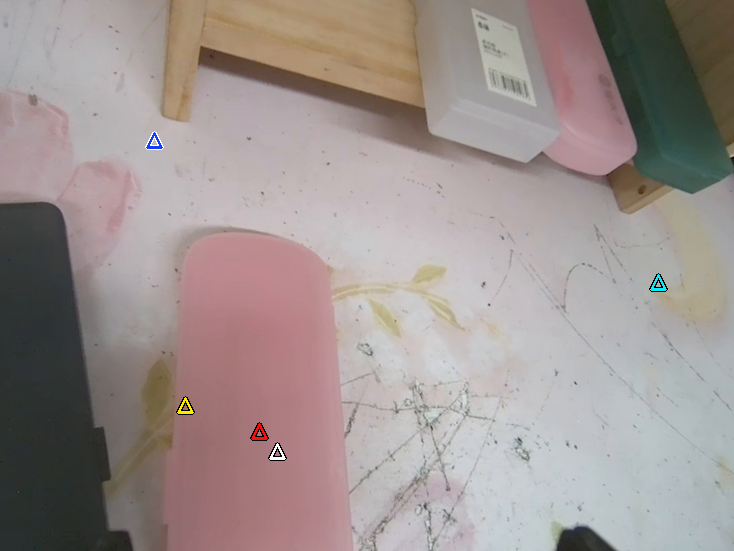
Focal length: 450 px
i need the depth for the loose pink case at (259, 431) 18.8 cm.
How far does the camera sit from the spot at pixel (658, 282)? 40.5 cm.
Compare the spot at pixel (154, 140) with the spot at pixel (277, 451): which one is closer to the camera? The spot at pixel (277, 451).
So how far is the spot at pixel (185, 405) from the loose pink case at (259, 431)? 3.3 cm.
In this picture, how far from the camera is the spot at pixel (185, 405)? 17.8 cm.
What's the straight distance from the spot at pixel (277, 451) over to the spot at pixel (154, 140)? 16.8 cm.
